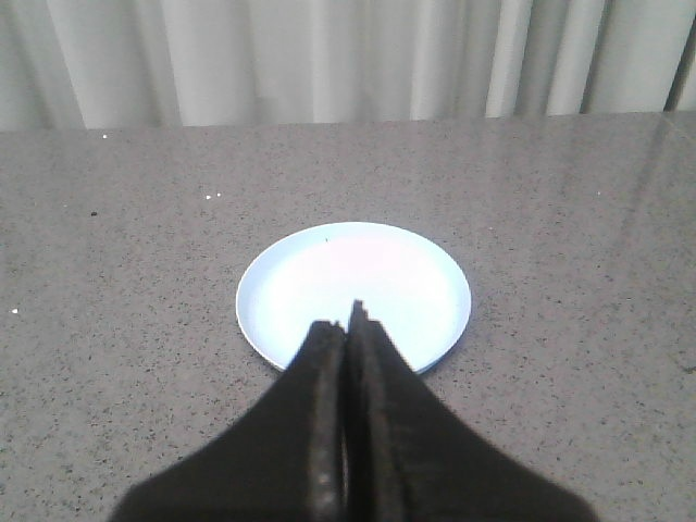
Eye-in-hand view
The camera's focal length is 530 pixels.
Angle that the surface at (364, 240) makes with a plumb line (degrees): 56
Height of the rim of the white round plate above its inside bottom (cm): 1.7
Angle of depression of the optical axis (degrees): 39
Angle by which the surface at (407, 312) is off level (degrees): 2
